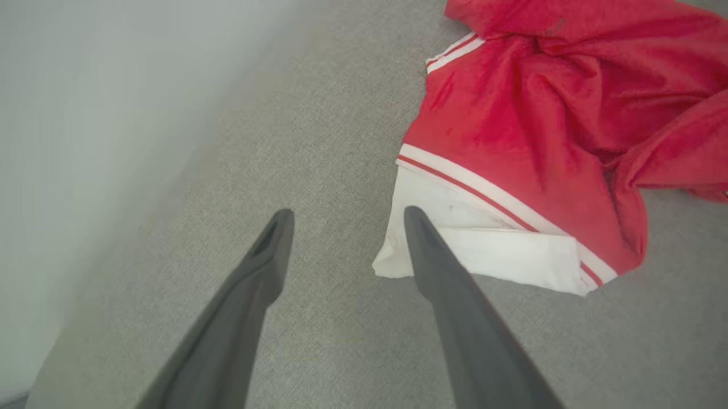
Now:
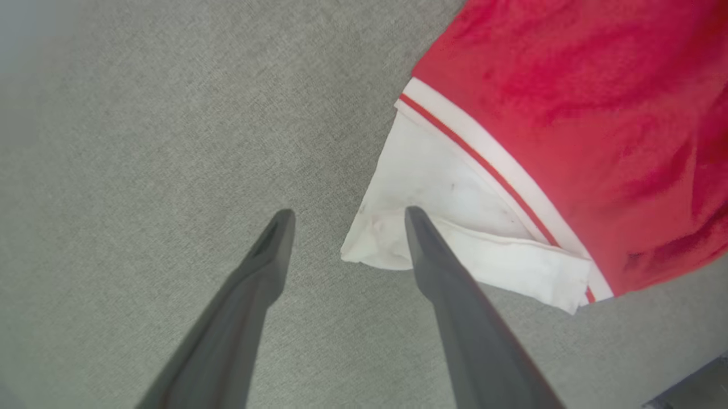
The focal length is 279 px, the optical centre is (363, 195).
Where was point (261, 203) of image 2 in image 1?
[256, 364]
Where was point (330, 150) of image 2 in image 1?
[298, 315]
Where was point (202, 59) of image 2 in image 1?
[212, 264]
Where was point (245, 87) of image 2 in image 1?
hidden
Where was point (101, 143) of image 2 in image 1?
[149, 331]
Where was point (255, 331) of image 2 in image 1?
on the gripper
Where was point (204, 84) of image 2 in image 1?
[214, 281]
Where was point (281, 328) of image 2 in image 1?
out of view
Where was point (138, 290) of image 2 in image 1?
out of view
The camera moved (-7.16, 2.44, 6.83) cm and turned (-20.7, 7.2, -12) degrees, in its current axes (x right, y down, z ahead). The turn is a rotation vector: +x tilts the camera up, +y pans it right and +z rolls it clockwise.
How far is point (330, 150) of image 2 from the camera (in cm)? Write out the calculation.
Same point in image 1: (298, 315)
Lens distortion: small
Corrected for the turn = (298, 315) rotated by (20.7, -7.2, 12) degrees = (253, 192)
Parallax in x = 253 - 330 = -77 px
Pixels from centre = 253 - 363 = -110 px
Depth = (focal length · move right - pixels from centre · move ahead) / parallax = (279 · (-7.16) - (-110) · 6.83) / (-77) = (-1997.64 - (-751.3)) / (-77) = -1246.34 / (-77) = 16.2 cm
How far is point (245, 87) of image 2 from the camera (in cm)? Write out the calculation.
Same point in image 1: hidden, so can't triangulate
Depth ≈ 16.4 cm
